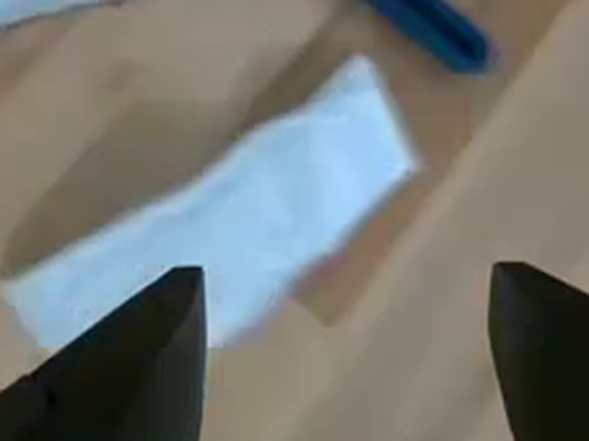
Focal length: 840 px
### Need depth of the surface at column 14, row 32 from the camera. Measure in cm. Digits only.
14.2

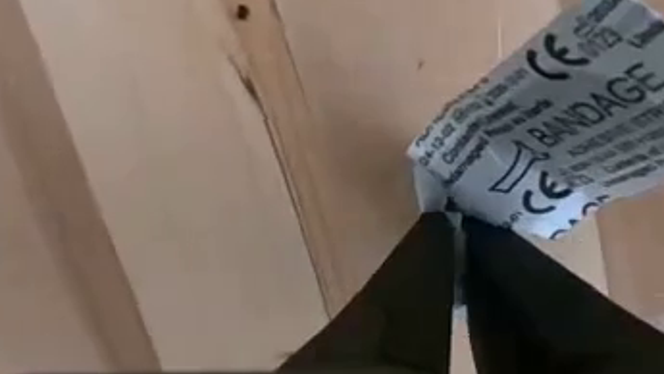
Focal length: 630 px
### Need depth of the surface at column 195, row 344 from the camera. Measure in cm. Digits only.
12.2

